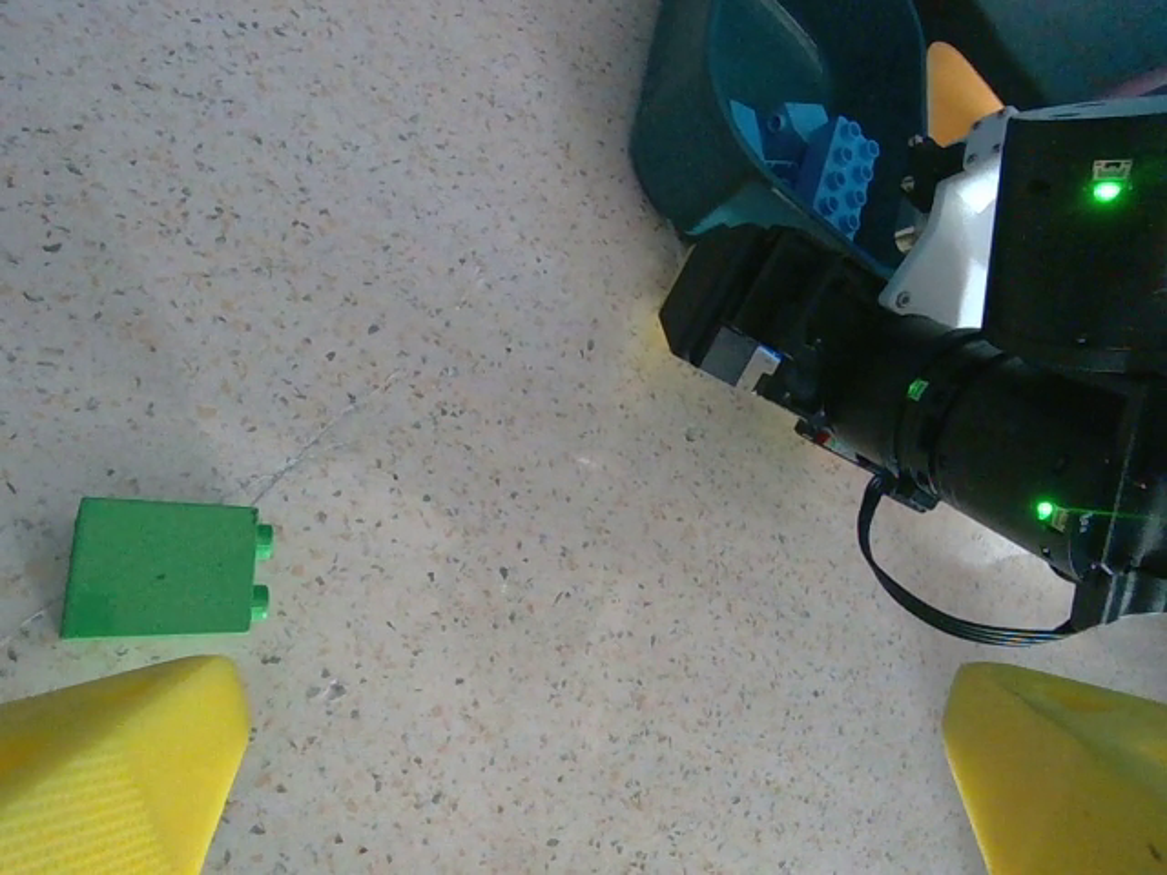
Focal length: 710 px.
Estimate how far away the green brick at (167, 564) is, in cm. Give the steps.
True span: about 3.1 cm
Endpoints: (164, 637), (171, 502)
Span in the image = sqrt((171 - 164)^2 + (637 - 502)^2) = 135 px
Depth = focal length * true span / span in the image = 710 * 3.1 / 135 = 16.3 cm
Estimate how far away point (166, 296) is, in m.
0.209
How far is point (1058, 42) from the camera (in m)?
0.545
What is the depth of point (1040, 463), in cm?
19.3
